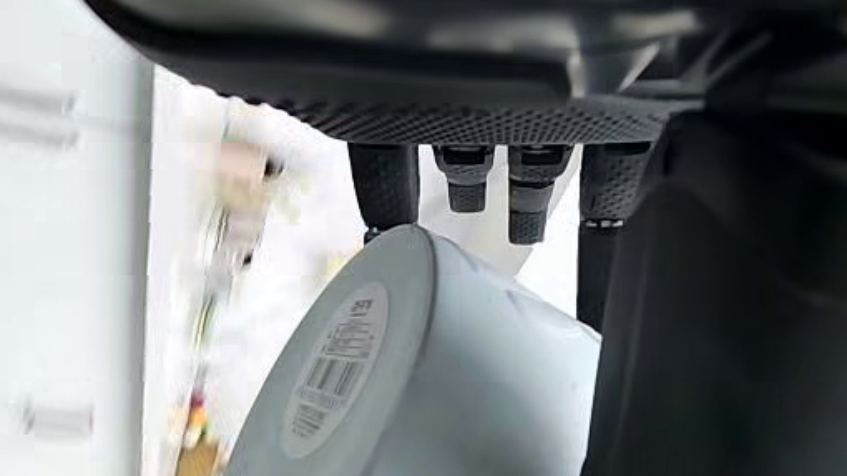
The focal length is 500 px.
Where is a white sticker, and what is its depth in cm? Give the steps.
Location: (339, 365)
Opposite edges: (293, 456), (379, 284)
Size in the image = sqrt((379 - 293)^2 + (456 - 284)^2) = 192 px
Actual size: about 3.5 cm
Depth = focal length * actual size / size in the image = 500 * 3.5 / 192 = 9.1 cm
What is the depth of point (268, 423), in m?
0.105
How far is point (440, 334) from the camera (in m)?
0.078
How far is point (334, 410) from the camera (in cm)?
8.6
